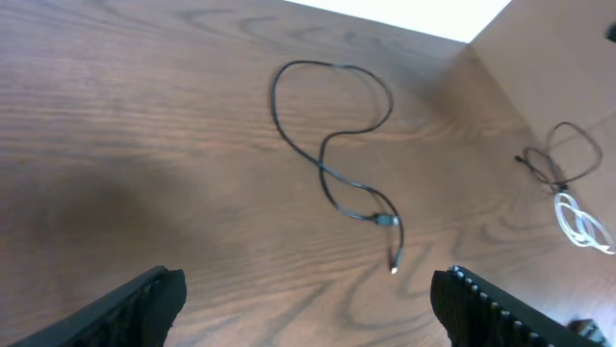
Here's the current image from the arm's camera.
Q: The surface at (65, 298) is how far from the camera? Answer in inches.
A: I'd estimate 9.9 in.
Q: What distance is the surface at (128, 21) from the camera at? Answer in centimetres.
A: Roughly 41.7 cm.
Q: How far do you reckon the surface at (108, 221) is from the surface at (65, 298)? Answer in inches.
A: 2.8 in
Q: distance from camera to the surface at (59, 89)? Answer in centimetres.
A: Its depth is about 33.1 cm.
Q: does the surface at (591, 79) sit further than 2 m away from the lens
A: no
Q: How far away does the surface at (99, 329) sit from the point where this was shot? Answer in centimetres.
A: Somewhere near 6.0 cm.
